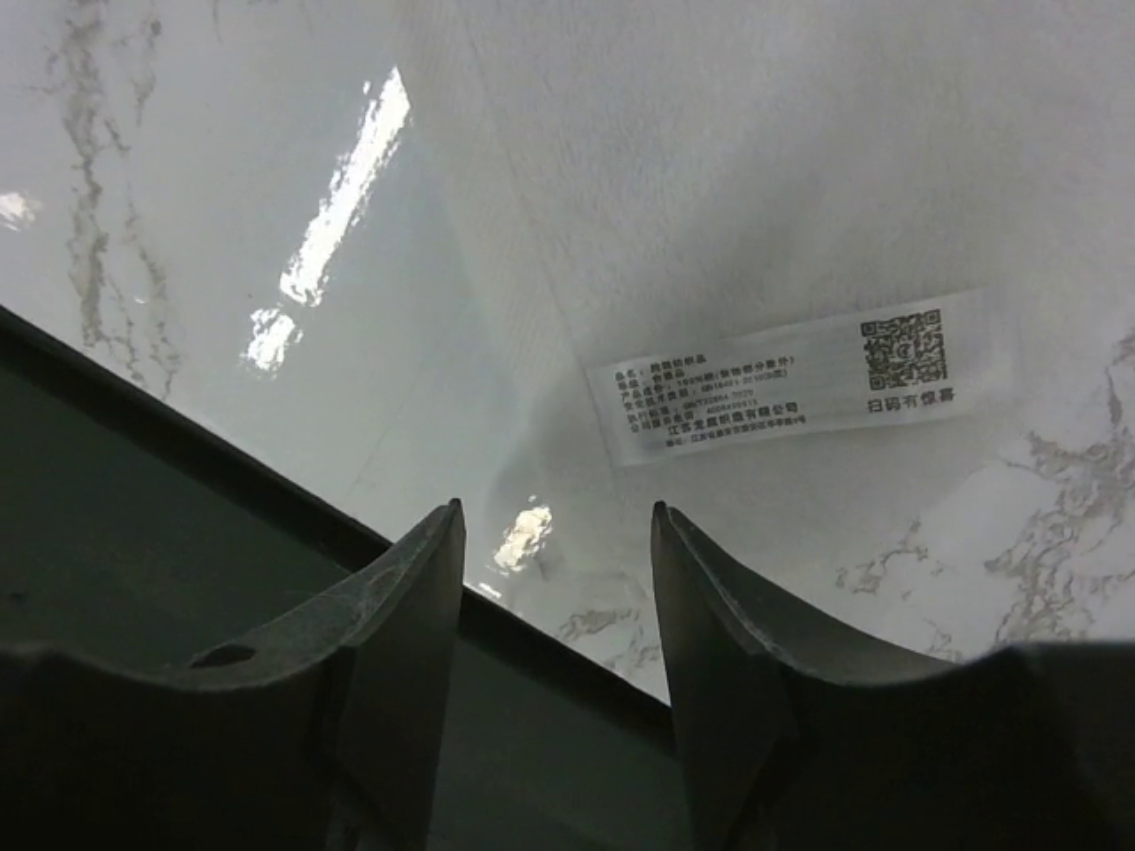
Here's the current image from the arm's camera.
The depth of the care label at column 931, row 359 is 6.2 in.
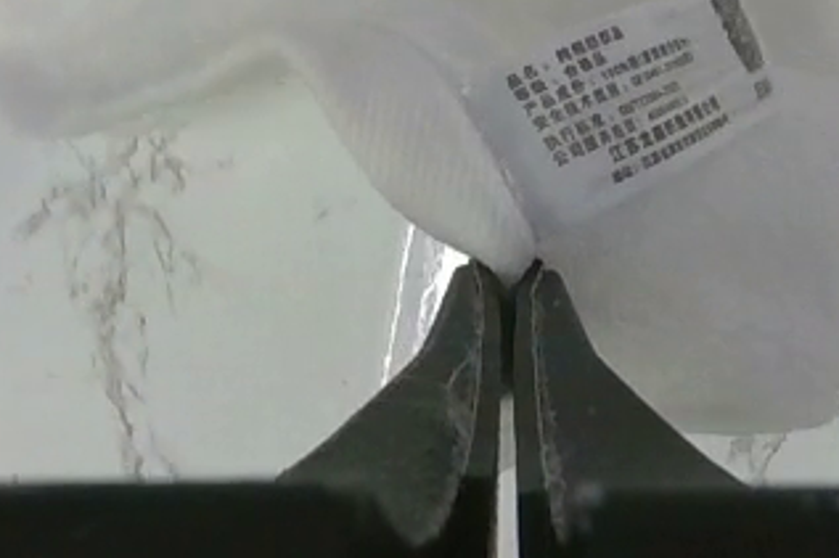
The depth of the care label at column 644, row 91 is 6.3 in.
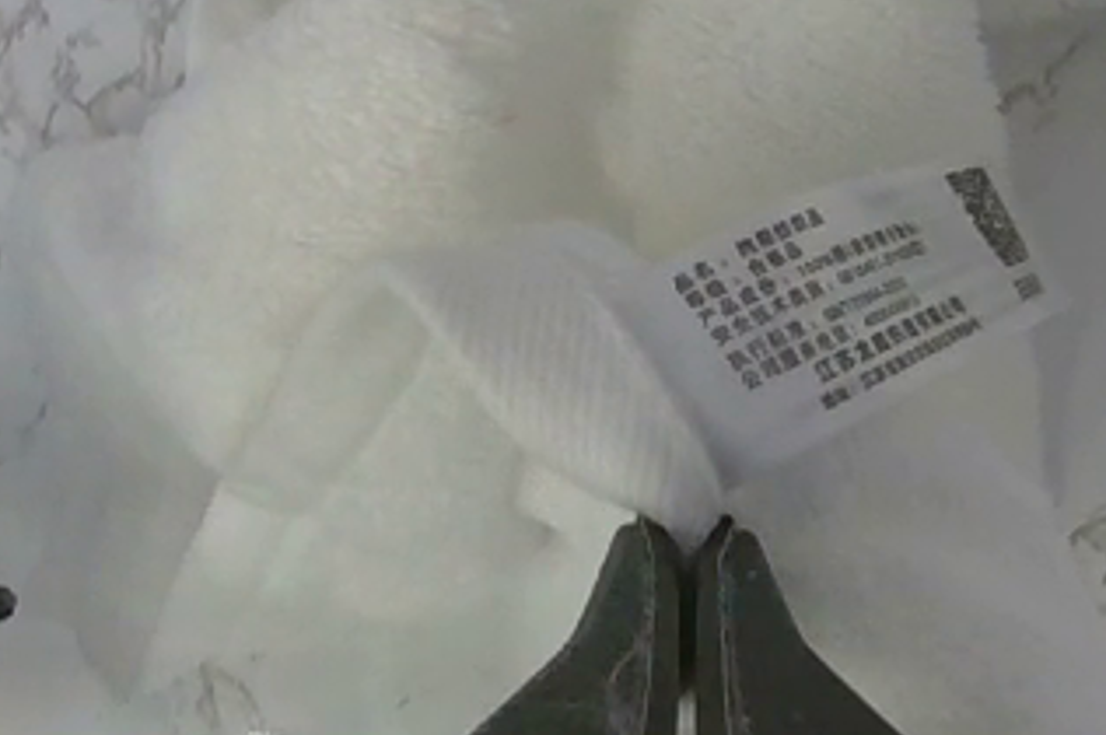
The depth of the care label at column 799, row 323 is 6.0 in.
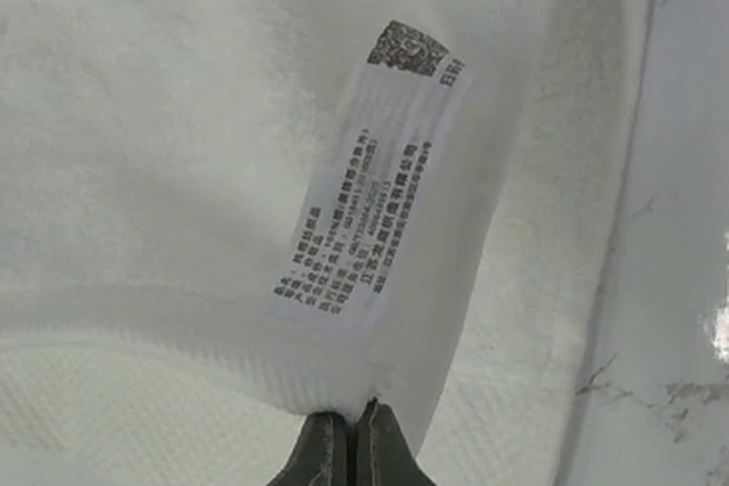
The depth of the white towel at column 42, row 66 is 10.0 in.
